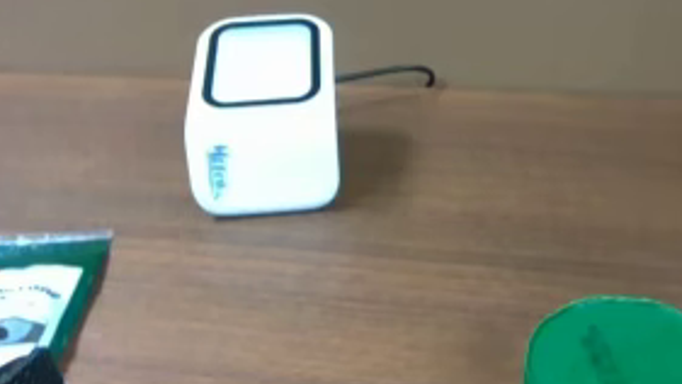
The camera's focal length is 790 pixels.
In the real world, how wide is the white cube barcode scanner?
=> about 8.6 cm
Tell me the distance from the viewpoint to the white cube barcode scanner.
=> about 45.1 cm
